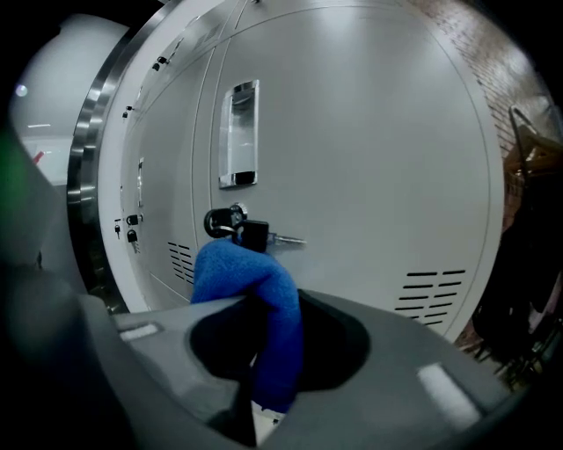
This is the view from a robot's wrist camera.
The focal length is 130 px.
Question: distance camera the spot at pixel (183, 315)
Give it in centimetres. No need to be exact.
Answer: 5 centimeters

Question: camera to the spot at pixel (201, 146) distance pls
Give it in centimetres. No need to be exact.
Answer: 12 centimeters

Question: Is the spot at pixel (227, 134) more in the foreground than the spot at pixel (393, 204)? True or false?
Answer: false

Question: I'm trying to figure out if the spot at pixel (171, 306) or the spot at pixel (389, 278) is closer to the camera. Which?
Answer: the spot at pixel (389, 278)

